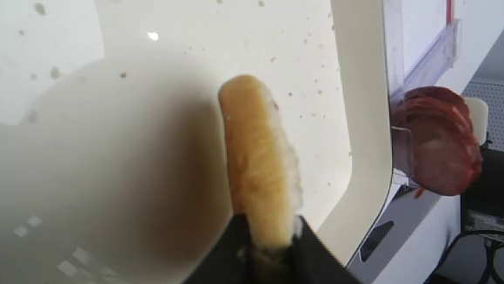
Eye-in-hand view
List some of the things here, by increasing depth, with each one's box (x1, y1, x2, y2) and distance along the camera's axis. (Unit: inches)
- sesame burger bun: [219, 75, 302, 249]; 4.0 in
- red sliced sausage: [393, 87, 482, 196]; 10.3 in

